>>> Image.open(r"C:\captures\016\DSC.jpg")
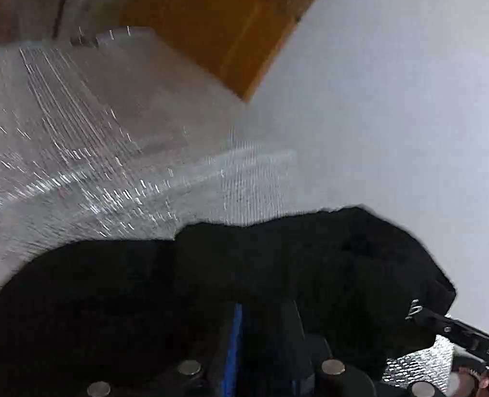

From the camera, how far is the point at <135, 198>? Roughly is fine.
Estimated at 22 cm.
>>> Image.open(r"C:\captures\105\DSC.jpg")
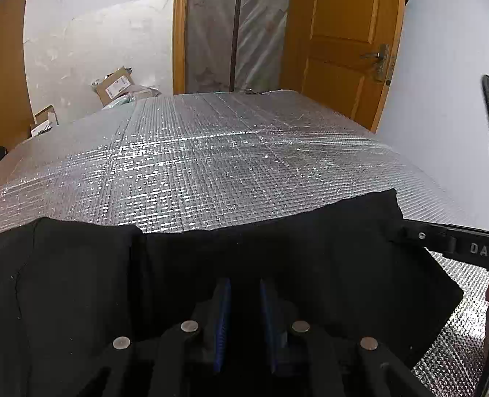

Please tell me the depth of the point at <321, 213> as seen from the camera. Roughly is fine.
The depth is 16 cm.
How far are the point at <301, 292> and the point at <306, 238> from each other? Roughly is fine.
Best guess: 4 cm.
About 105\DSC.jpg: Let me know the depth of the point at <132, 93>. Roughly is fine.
Somewhere near 96 cm.
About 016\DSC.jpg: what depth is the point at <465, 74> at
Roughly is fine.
Roughly 62 cm.
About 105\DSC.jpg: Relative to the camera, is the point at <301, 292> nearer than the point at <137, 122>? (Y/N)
Y
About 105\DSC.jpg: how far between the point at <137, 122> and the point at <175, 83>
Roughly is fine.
Roughly 101 cm in a straight line.
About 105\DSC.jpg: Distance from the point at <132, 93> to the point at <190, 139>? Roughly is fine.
About 95 cm, straight-line.
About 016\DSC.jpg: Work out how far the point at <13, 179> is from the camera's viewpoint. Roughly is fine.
18 cm from the camera.
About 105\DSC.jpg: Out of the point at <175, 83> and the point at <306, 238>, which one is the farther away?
My answer is the point at <175, 83>.
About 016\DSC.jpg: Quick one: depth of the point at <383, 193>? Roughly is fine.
Depth: 89 cm.
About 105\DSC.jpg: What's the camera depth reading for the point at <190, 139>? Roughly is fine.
Its depth is about 30 cm.
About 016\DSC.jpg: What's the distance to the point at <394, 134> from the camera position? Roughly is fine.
About 81 cm from the camera.
